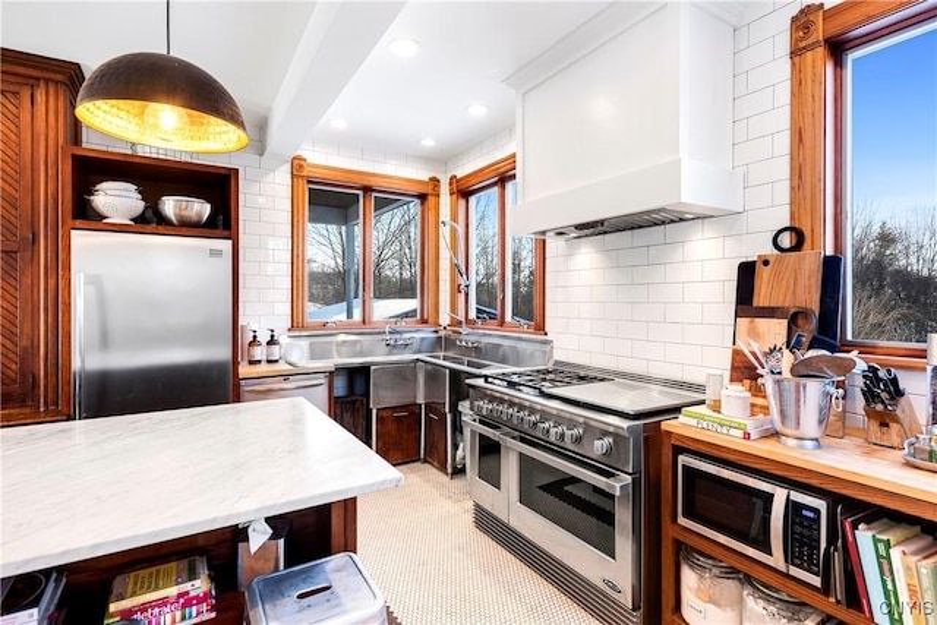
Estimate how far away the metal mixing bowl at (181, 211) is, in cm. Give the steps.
Edge pixels: (157, 209), (211, 212)
True size ≈ 32.6 cm
Size in pixels = √((211 - 157)² + (212 - 209)²) = 54 px
Focal length ≈ 480 px
Depth = focal length × true size / size in pixels = 480 × 32.6 / 54 = 289.8 cm
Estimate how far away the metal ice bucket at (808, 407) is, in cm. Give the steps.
Edge pixels: (765, 394), (844, 394)
True size ≈ 25.2 cm
Size in pixels = 844 - 765 = 79 px
Depth = focal length × true size / size in pixels = 480 × 25.2 / 79 = 153.1 cm
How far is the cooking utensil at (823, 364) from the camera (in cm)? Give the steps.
Edge pixels: (791, 366), (856, 366)
True size ≈ 20.2 cm
Size in pixels = 856 - 791 = 65 px
Depth = focal length × true size / size in pixels = 480 × 20.2 / 65 = 149.2 cm
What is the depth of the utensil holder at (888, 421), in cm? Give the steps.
Edge pixels: (865, 430), (922, 430)
True size ≈ 18.1 cm
Size in pixels = 922 - 865 = 57 px
Depth = focal length × true size / size in pixels = 480 × 18.1 / 57 = 152.4 cm
